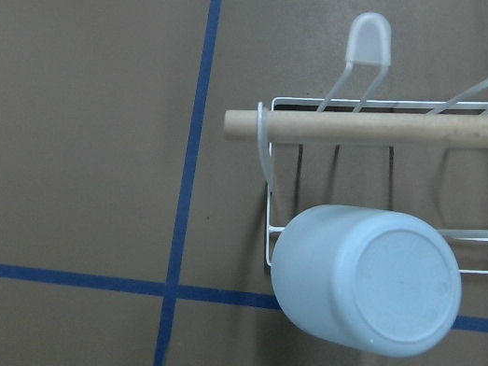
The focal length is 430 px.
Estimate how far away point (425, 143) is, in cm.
17.4
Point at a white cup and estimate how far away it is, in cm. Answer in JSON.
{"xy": [366, 279], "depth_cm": 17.5}
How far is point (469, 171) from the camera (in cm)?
34.0
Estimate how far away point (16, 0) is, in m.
0.393
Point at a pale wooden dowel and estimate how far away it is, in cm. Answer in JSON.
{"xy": [289, 127], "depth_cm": 17.5}
